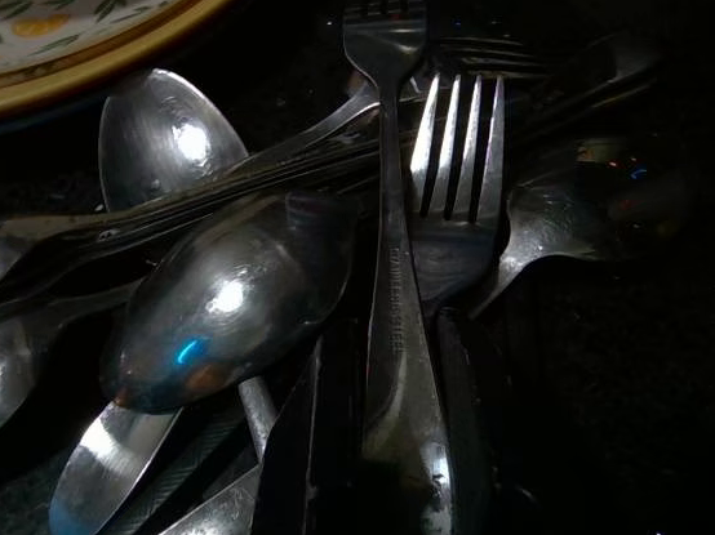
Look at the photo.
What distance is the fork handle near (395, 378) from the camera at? 97mm
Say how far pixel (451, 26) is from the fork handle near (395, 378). 114mm
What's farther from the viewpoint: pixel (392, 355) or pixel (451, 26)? pixel (451, 26)
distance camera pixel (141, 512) 108mm
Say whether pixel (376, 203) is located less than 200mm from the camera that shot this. yes
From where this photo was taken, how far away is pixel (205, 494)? 115mm
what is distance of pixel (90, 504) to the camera 110mm
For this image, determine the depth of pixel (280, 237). 115mm
